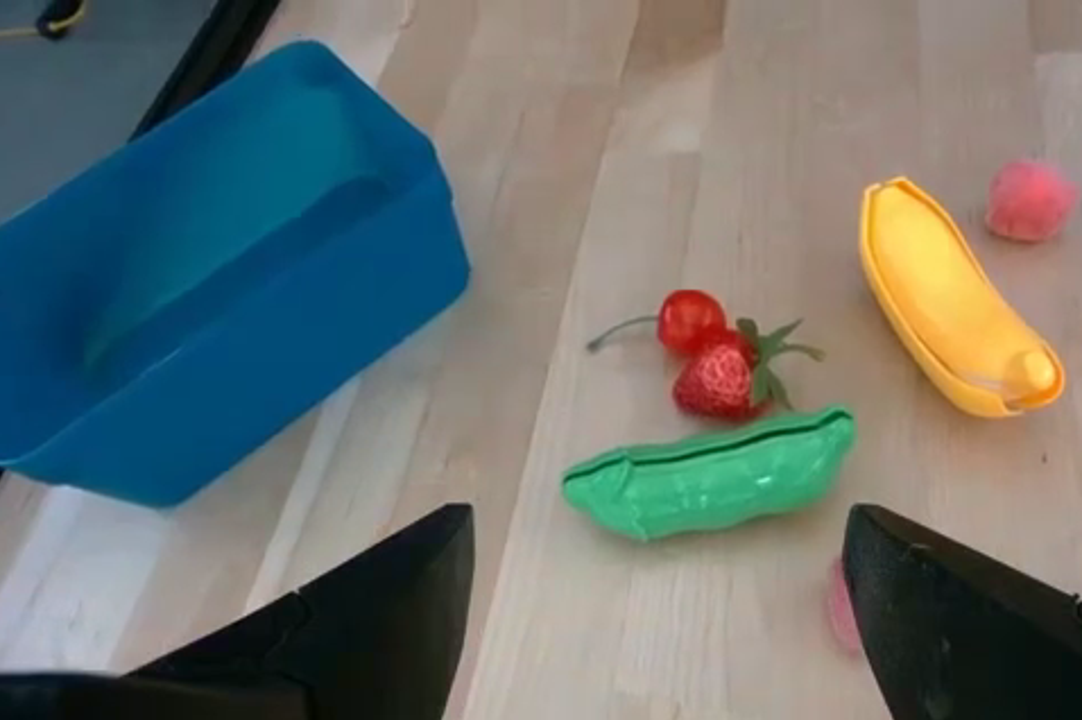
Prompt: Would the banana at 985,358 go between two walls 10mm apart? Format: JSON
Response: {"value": false}

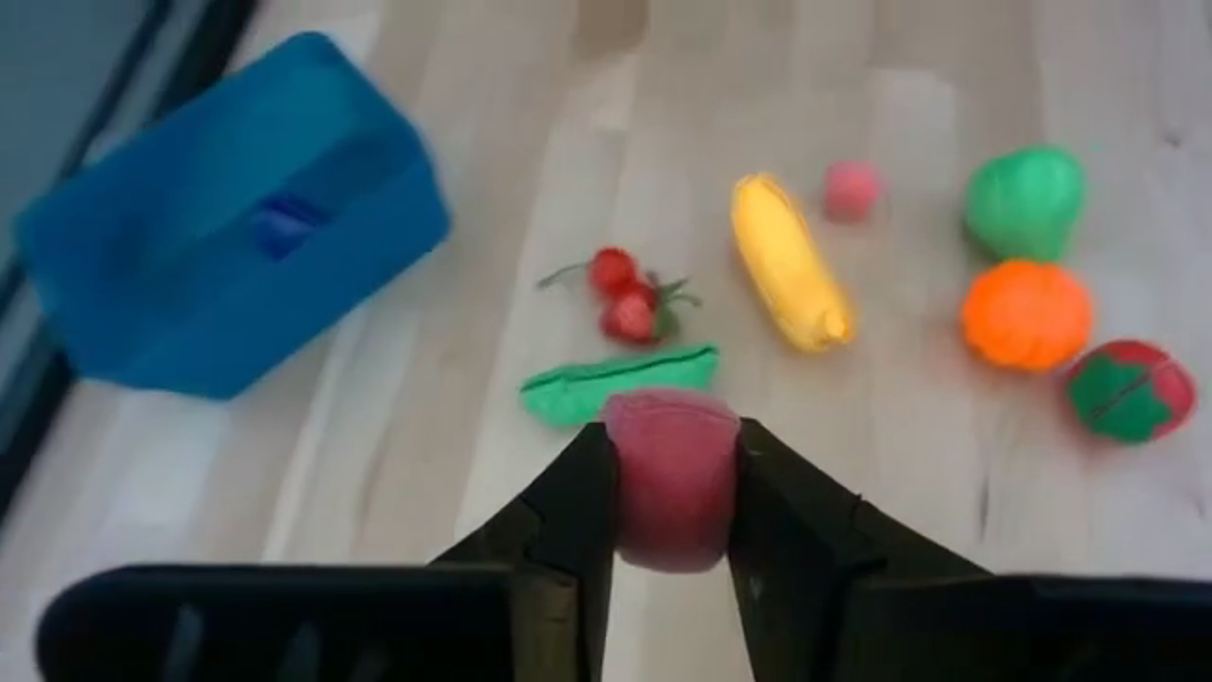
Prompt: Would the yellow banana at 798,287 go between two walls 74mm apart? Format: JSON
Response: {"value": true}

